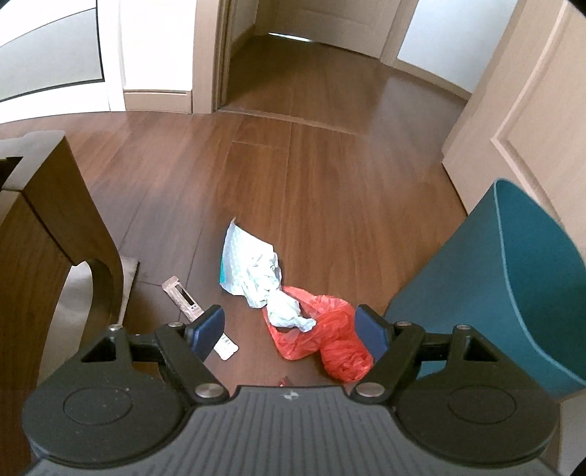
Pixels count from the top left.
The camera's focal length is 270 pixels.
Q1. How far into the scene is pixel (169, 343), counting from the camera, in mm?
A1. ~80 mm.

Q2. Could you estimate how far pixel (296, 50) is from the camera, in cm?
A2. ~113.3 cm.

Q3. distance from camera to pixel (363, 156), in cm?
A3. ~69.0 cm.

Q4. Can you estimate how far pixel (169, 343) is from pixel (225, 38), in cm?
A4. ~78.9 cm.

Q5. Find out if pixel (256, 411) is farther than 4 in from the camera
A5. Nope.

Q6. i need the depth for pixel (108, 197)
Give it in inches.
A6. ~18.7 in.

